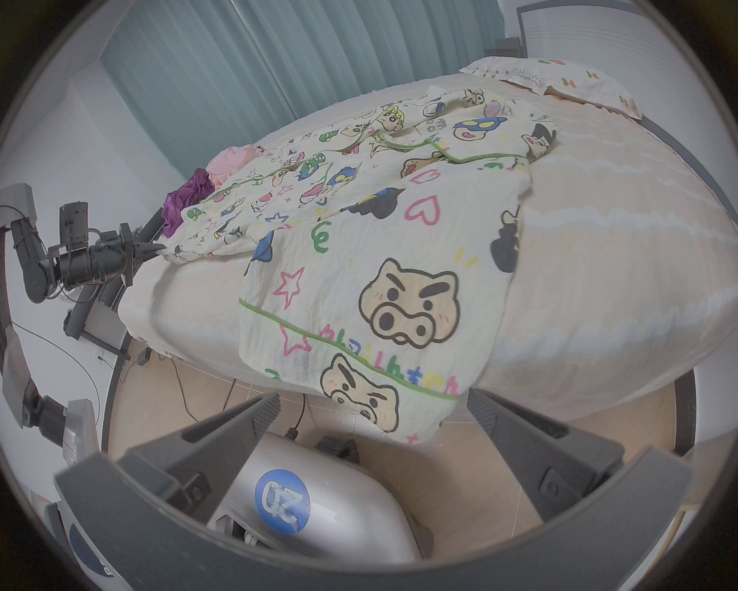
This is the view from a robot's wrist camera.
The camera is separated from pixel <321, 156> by 22.8 centimetres.
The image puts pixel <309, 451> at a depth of 25.0 centimetres.
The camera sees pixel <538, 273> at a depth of 8.0 centimetres.
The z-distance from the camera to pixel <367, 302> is 10.1 centimetres.
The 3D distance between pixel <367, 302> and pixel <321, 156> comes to 23.7 centimetres.
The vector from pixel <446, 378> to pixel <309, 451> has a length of 28.9 centimetres.
